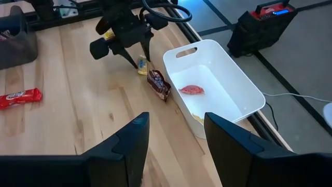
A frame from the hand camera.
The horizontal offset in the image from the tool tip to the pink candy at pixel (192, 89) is 5.0 centimeters to the right.
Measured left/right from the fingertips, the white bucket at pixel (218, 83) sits 12.0 centimeters to the right.
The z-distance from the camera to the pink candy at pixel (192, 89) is 39.1 centimeters.
